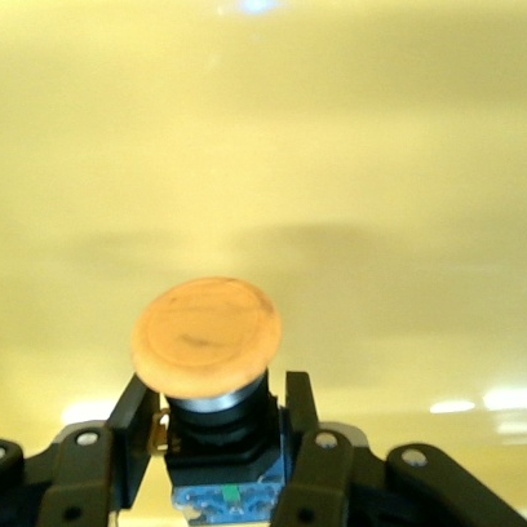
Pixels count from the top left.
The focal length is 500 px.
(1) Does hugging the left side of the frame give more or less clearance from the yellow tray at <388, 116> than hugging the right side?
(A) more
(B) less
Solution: (A) more
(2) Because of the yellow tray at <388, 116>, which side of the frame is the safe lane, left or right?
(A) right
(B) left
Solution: (B) left
